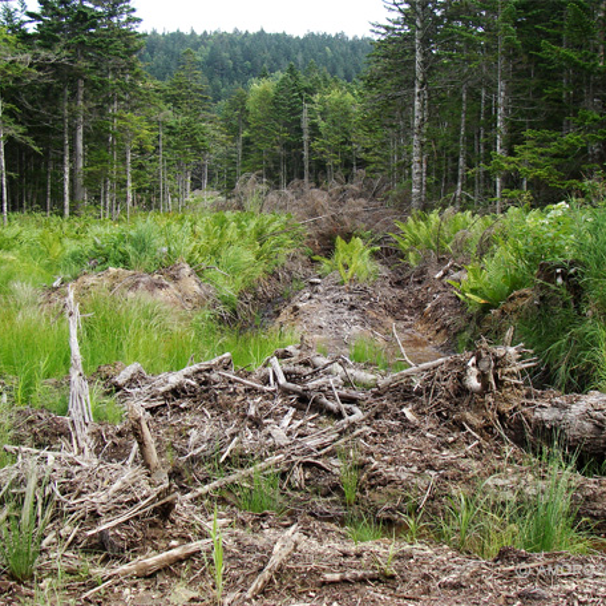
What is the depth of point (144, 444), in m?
2.48
